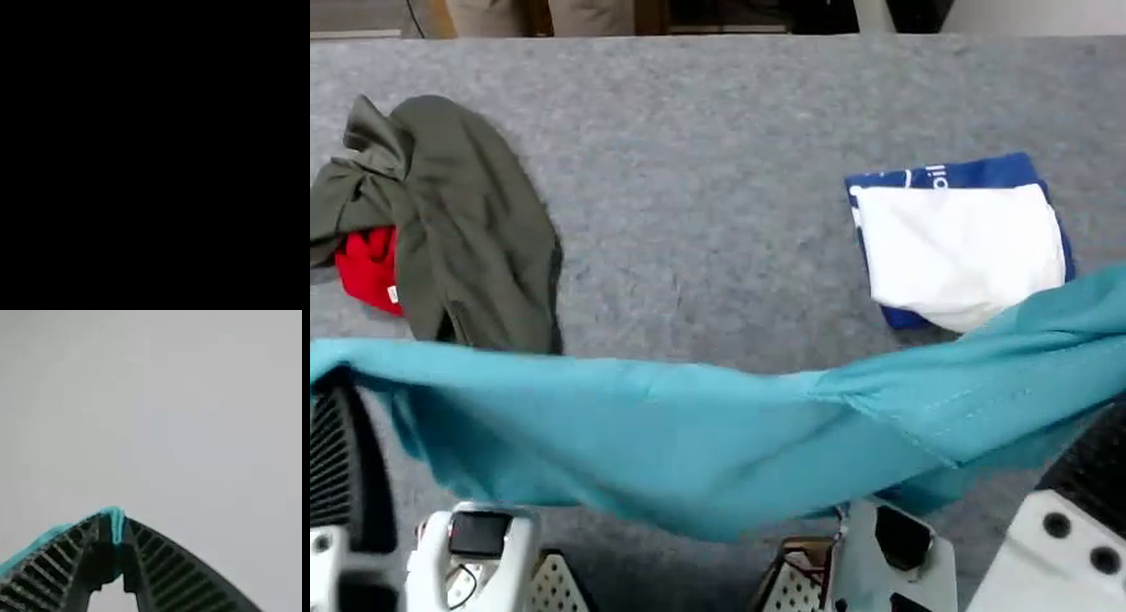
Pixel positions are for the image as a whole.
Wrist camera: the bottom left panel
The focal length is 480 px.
Input: How far from the camera would you say the spot at (x=59, y=552) is in cm? Number only.
Output: 11.3
Input: Camera distance of the spot at (x=62, y=412) in cm? Number only.
Output: 72.1
Input: With the spot at (x=255, y=507) as zero, what's the depth of the spot at (x=38, y=452) in cm? Number only.
Output: 19.2
Input: Between the spot at (x=138, y=341) and the spot at (x=77, y=567), what's closest to the camera?
Output: spot at (x=77, y=567)
Input: How far does the spot at (x=250, y=357) lie from the point of view of this shot in cm? Number only.
Output: 58.9
